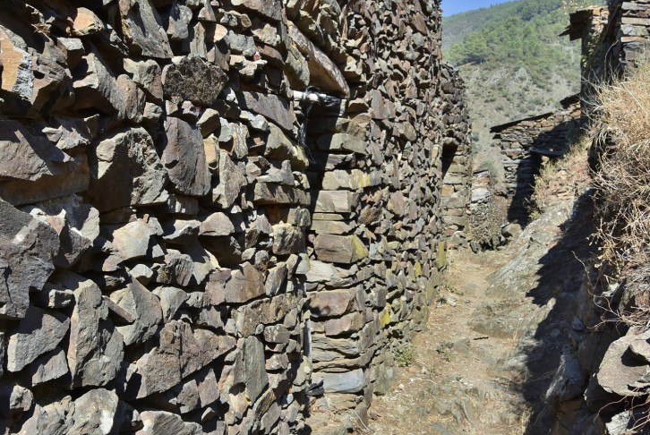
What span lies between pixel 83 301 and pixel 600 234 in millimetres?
4188

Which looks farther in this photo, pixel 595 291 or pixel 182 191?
pixel 595 291

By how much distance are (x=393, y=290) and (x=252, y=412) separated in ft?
9.88

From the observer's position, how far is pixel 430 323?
699cm

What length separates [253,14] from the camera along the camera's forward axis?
2835mm

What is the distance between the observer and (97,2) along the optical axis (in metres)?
1.88

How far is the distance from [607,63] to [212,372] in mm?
9399

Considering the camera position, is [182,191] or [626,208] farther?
[626,208]

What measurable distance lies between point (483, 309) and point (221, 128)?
5775mm

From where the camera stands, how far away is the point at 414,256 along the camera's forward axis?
663cm

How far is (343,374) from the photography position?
457 centimetres

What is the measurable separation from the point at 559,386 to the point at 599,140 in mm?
2988

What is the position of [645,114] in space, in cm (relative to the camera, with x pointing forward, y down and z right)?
(481, -89, 275)

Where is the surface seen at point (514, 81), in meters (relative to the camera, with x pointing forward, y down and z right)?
(33.76, -8.06, 11.26)

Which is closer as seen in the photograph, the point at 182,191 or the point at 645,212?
the point at 182,191

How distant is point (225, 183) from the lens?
2.54m

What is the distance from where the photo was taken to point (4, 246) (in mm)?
1540

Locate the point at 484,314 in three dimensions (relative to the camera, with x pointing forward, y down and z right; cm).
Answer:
(733, 122, 201)

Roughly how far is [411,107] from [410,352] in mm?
2654

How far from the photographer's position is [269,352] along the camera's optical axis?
10.1ft

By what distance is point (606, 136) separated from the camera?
228 inches

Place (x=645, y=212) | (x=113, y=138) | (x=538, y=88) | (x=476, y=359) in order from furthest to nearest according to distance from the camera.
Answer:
(x=538, y=88), (x=476, y=359), (x=645, y=212), (x=113, y=138)

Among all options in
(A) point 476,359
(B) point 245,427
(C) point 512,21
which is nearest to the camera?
(B) point 245,427
